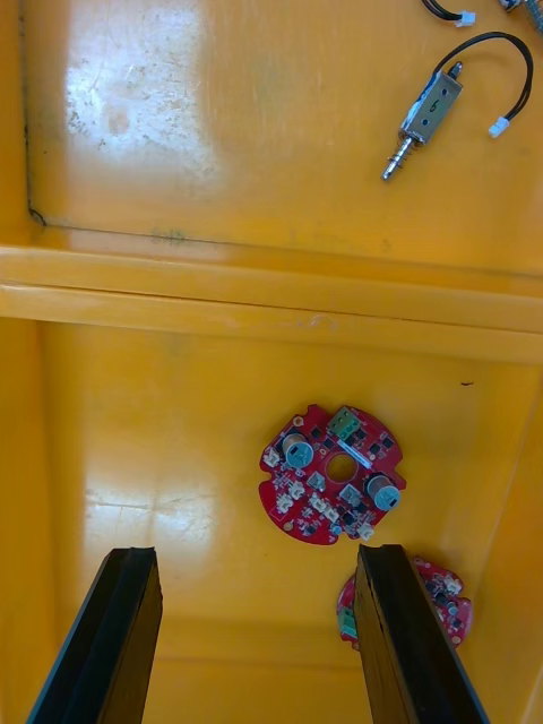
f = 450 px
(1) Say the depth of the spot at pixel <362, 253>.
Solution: roughly 0.246 m
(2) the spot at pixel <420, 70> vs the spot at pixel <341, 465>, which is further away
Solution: the spot at pixel <341, 465>
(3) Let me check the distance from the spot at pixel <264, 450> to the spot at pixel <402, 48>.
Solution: roughly 0.227 m
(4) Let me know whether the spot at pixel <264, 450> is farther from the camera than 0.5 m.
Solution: no
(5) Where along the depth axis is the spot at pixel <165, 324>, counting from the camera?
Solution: roughly 0.190 m
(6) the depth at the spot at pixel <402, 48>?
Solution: roughly 0.217 m
